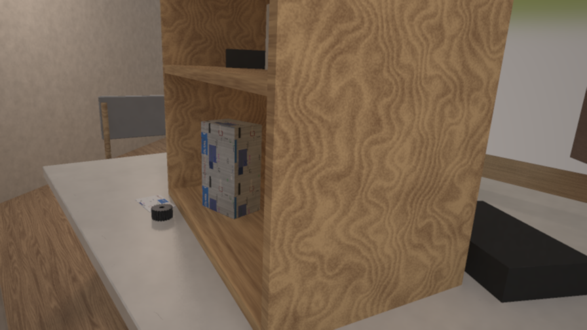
Report the depth value at the card located at column 152, row 201. Answer in a sentence.
Answer:
From where the picture was taken, the card located at column 152, row 201 is about 796 millimeters away.
From this vantage point, how far off is the box located at column 245, row 59? Answer in a sentence.
Answer:
The box located at column 245, row 59 is at a depth of 731 millimeters.
Which has more distance from the camera: the point at column 549, row 251 or the point at column 238, row 6? Answer in a sentence.
Answer:
Of the point at column 238, row 6 and the point at column 549, row 251, the more distant from the viewpoint is the point at column 238, row 6.
Would you say the point at column 367, row 194 or the point at column 280, row 90 is farther from the camera? Answer in a sentence.
Answer:
Comparing the point at column 367, row 194 with the point at column 280, row 90, the object at greater depth is the point at column 367, row 194.
Judging from the image, how far is the box located at column 245, row 59 from the point at column 367, row 194? Answer in a sentence.
Answer:
A straight line from the box located at column 245, row 59 to the point at column 367, row 194 would be 437 millimeters long.
Identify the one closer to the camera: the point at column 386, row 179 or the point at column 202, row 40. Answer in a sentence.
Answer:
Between the point at column 386, row 179 and the point at column 202, row 40, the lens is nearest to the point at column 386, row 179.
At what distance from the camera does the point at column 198, row 178 appear? Answer in a sentence.
Answer:
The z-distance from the camera to the point at column 198, row 178 is 857 millimeters.
